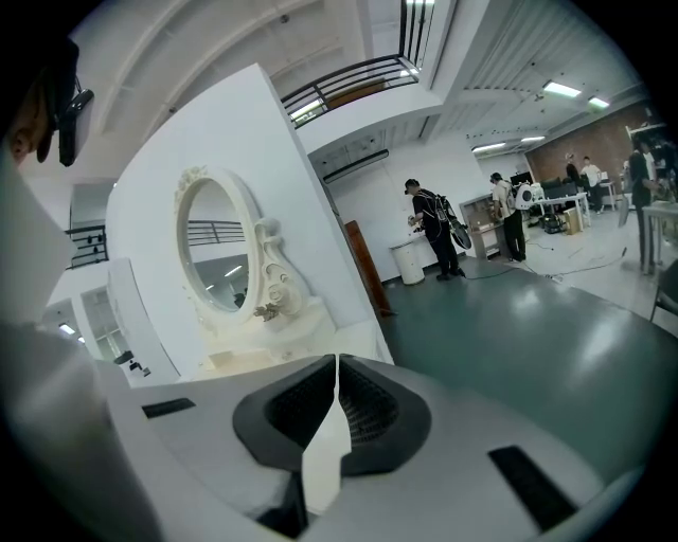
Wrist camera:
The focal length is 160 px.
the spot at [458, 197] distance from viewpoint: 253 cm
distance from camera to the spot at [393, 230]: 286 cm
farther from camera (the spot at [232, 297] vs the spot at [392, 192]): The spot at [392, 192]
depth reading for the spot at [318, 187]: 47 cm
